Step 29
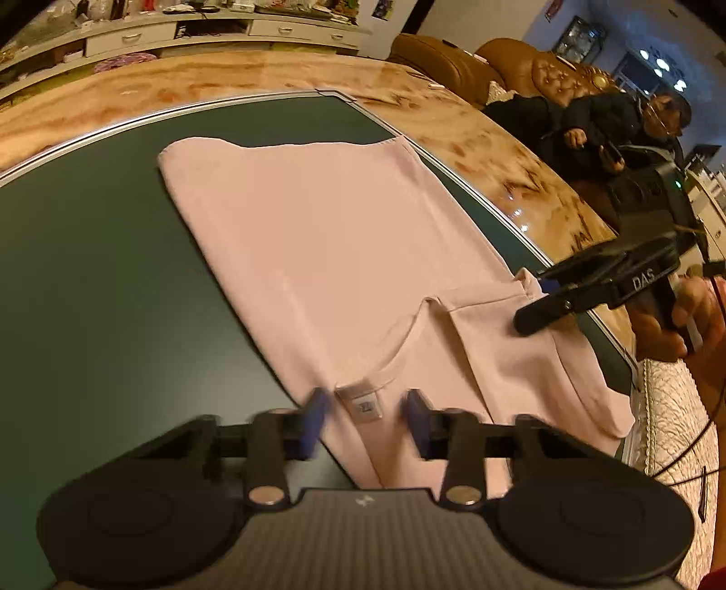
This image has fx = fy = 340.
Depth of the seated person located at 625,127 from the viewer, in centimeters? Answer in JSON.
{"estimate_cm": 88.0}
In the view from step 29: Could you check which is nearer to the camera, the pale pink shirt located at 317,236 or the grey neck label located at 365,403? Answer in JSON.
{"estimate": "grey neck label"}
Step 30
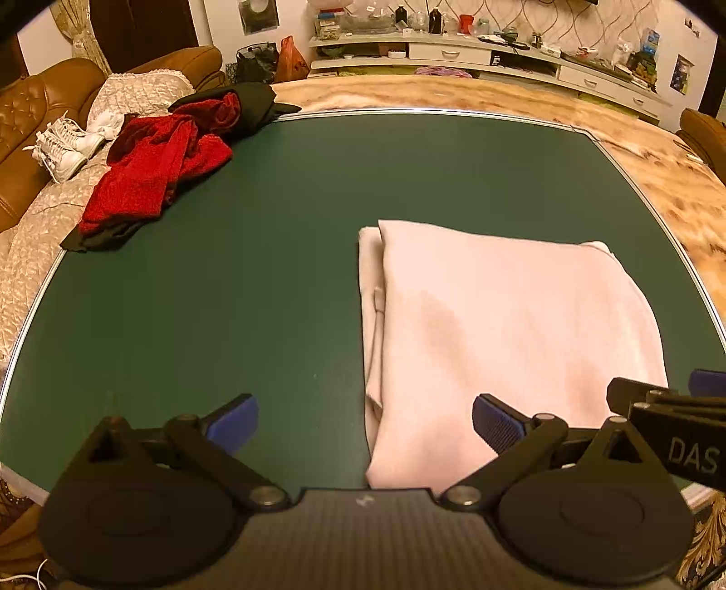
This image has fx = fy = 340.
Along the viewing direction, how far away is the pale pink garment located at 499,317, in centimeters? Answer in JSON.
{"estimate_cm": 21.8}
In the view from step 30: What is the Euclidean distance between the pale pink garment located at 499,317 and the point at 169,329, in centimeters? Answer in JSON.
{"estimate_cm": 26.5}
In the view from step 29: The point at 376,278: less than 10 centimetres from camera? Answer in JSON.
{"estimate": false}
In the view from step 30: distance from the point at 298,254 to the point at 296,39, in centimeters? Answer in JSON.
{"estimate_cm": 206.1}
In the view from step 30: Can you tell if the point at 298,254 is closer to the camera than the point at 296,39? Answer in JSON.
{"estimate": true}
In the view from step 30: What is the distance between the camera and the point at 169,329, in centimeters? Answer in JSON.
{"estimate_cm": 25.6}
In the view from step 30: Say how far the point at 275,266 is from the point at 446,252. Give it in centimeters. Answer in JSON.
{"estimate_cm": 14.7}
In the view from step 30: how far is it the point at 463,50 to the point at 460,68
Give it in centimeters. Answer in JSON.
{"estimate_cm": 12.0}
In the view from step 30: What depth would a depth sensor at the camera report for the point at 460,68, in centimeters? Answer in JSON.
{"estimate_cm": 150.1}
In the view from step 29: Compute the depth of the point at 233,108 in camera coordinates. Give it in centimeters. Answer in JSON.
{"estimate_cm": 29.6}
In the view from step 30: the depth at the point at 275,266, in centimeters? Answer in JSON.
{"estimate_cm": 28.7}
